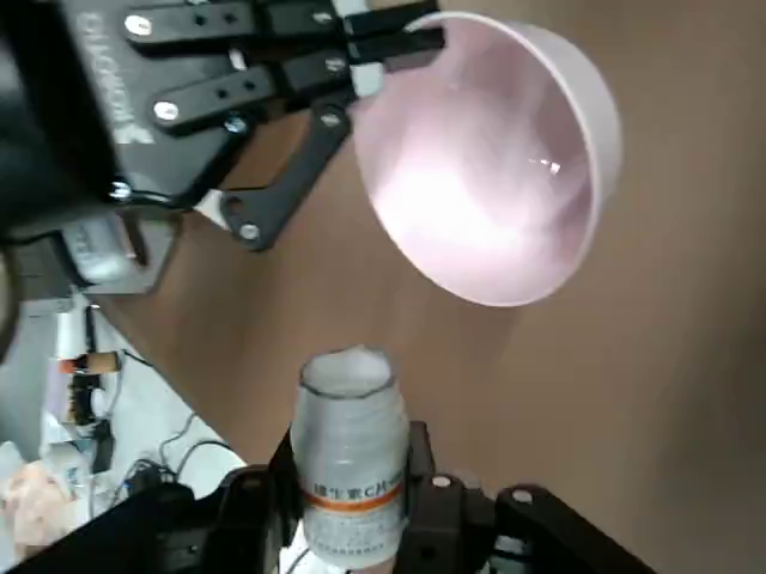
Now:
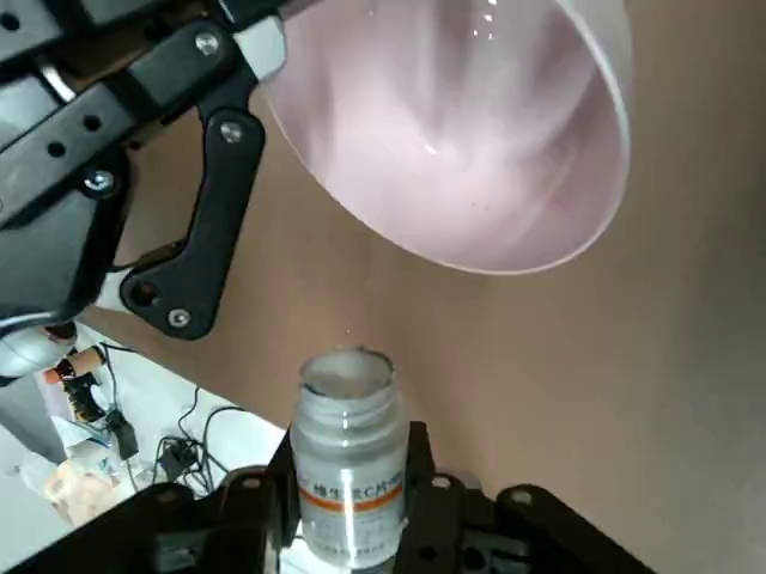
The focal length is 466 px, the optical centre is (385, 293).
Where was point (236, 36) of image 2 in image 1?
[352, 66]
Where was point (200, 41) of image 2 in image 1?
[330, 61]
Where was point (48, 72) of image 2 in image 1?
[233, 53]
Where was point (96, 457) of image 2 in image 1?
[67, 464]
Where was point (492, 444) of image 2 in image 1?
hidden
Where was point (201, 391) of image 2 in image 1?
[195, 419]
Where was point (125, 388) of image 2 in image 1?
[124, 400]
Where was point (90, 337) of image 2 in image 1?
[113, 341]
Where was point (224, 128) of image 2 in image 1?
[326, 118]
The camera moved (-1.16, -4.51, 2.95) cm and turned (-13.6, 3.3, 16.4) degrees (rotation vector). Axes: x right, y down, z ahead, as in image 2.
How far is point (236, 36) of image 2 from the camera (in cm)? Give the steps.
Same point in image 1: (352, 66)
Lens distortion: small
With the camera's turn undone = (352, 66) rotated by (13.6, -3.3, -16.4) degrees = (226, -66)
Disparity in y = -66 - 36 = -102 px
Pixels from centre = -66 - 293 = -359 px
Depth = (focal length * move down - pixels from centre * move ahead) / disparity = (466 * (-4.51) - (-359) * 2.95) / (-102) = (-2101.66 - (-1059.05)) / (-102) = -1042.61 / (-102) = 10.2 cm
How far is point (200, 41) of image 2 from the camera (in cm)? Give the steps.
Same point in image 1: (330, 61)
Lens distortion: small
With the camera's turn undone = (330, 61) rotated by (13.6, -3.3, -16.4) degrees = (199, -66)
Disparity in y = -66 - 41 = -107 px
Pixels from centre = -66 - 293 = -359 px
Depth = (focal length * move down - pixels from centre * move ahead) / disparity = (466 * (-4.51) - (-359) * 2.95) / (-107) = (-2101.66 - (-1059.05)) / (-107) = -1042.61 / (-107) = 9.7 cm
